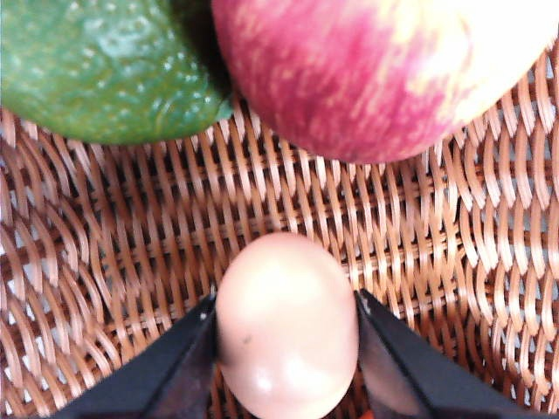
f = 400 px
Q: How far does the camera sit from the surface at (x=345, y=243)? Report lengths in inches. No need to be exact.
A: Somewhere near 6 in.
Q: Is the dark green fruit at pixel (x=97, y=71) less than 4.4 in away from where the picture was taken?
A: Yes
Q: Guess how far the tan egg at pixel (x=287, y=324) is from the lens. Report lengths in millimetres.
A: 100 mm.
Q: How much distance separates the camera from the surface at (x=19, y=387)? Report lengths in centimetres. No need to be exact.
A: It's roughly 11 cm from the lens.
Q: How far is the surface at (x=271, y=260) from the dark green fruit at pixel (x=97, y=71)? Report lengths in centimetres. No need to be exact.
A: Roughly 6 cm.
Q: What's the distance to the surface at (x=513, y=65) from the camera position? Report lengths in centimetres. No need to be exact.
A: It's roughly 7 cm from the lens.
